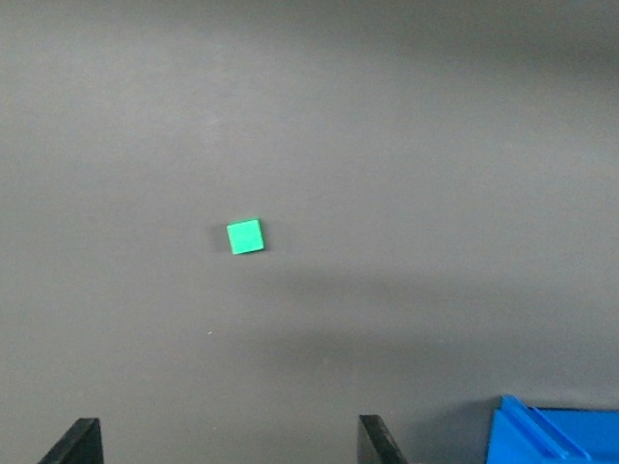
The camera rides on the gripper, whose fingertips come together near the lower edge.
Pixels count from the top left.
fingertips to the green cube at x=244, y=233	39.3 cm
